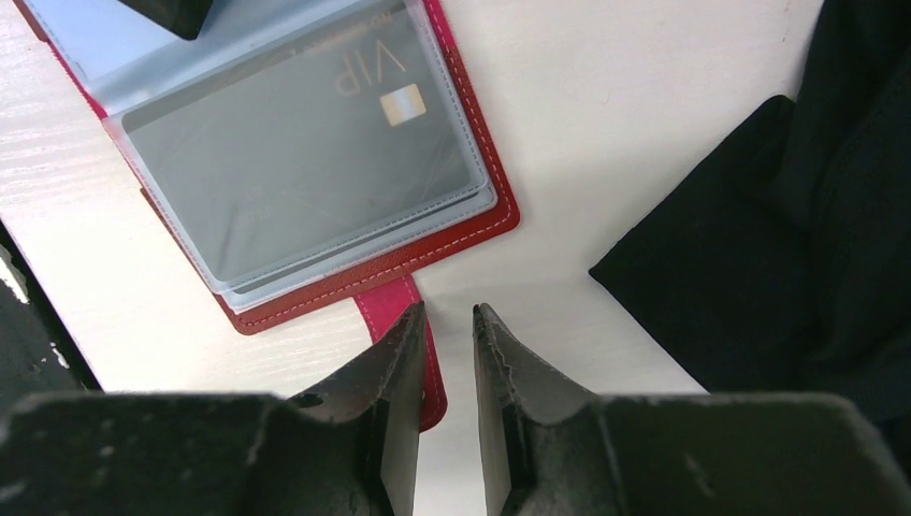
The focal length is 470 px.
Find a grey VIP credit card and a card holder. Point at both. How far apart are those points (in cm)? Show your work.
Grey VIP credit card: pixel (305, 151), depth ≈ 13.3 cm
Card holder: pixel (453, 215), depth ≈ 14.1 cm
Difference in the image plane ≈ 4.6 cm
Depth difference = 14.1 - 13.3 = 0.8 cm
Straight-line distance = sqrt(difference in the image plane^2 + depth difference^2) = sqrt(4.6^2 + 0.8^2) = 4.7 cm
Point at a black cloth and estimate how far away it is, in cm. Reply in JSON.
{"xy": [757, 273], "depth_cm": 15.2}
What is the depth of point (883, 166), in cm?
12.7
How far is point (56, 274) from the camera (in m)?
0.154
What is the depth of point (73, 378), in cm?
16.7
